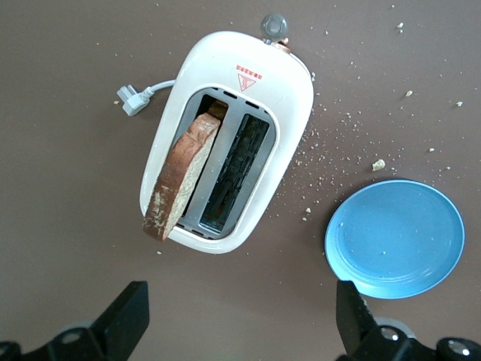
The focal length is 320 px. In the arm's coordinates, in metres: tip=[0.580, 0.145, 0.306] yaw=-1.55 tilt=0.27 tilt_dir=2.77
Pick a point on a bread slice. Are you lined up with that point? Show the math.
Bread slice: at (187, 158)
Going straight down, the gripper lands at: (269, 179)
Offset right in the picture: about -0.056 m
Offset up in the picture: about 0.040 m
Picture right, in the arm's axes = (cos(yaw), sin(yaw)) = (cos(-1.55), sin(-1.55)) = (0.021, -1.000)
Picture up, in the arm's axes = (-sin(yaw), cos(yaw)) = (1.000, 0.021)
Move = offset right * picture right + offset up * picture up = -0.056 * (0.021, -1.000) + 0.040 * (1.000, 0.021) = (0.039, 0.057) m
New position = tip + move = (0.580, 0.145) + (0.039, 0.057) = (0.619, 0.202) m
Distance to move = sqrt(0.039^2 + 0.057^2) = 0.069 m
Lined up (within 0.02 m)? 0.069 >= 0.02, so no
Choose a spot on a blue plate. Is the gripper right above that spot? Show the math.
Blue plate: at (395, 236)
Going straight down, the gripper lands at: (269, 179)
Offset right in the picture: about 0.177 m
Offset up in the picture: about -0.150 m
Picture right, in the arm's axes = (cos(yaw), sin(yaw)) = (cos(-1.55), sin(-1.55)) = (0.021, -1.000)
Picture up, in the arm's axes = (-sin(yaw), cos(yaw)) = (1.000, 0.021)
Move = offset right * picture right + offset up * picture up = 0.177 * (0.021, -1.000) + (-0.150) * (1.000, 0.021) = (-0.146, -0.180) m
New position = tip + move = (0.580, 0.145) + (-0.146, -0.180) = (0.434, -0.035) m
Distance to move = sqrt((-0.146)^2 + (-0.180)^2) = 0.232 m
Lined up (within 0.02 m)? 0.232 >= 0.02, so no
